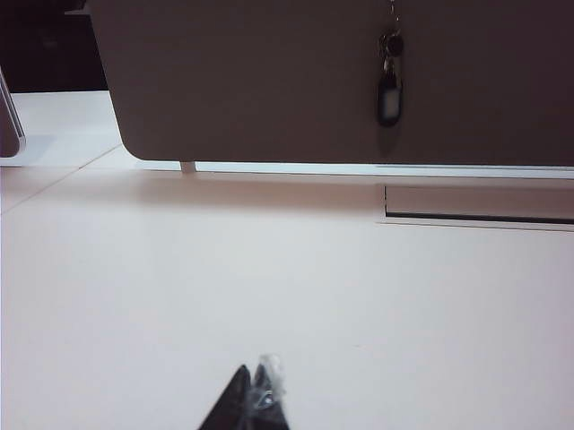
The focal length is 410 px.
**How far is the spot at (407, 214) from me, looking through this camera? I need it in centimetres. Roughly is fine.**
51 cm

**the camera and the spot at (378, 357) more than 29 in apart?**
No

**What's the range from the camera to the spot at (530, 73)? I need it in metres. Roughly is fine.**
0.51 m

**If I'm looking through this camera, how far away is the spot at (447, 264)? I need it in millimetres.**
411 mm

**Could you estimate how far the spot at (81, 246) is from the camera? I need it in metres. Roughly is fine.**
0.48 m

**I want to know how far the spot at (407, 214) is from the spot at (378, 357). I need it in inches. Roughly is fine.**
10 in

